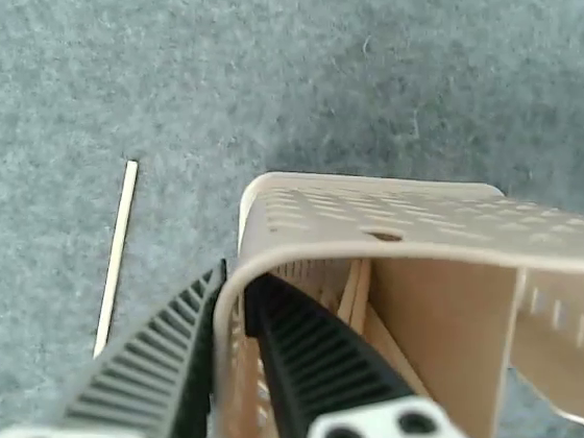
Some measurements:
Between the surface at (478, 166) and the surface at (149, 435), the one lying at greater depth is the surface at (478, 166).
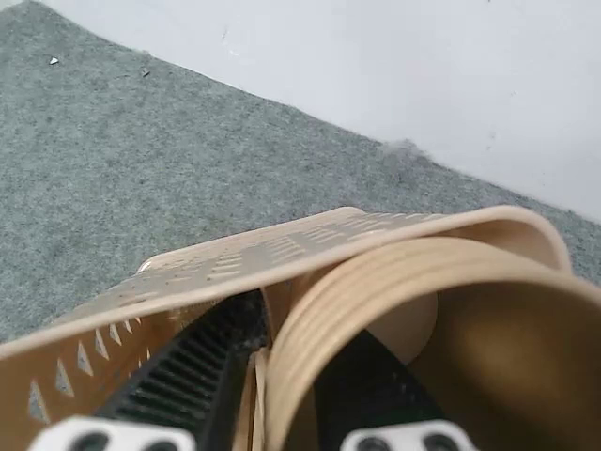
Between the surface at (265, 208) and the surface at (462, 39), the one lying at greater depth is the surface at (265, 208).
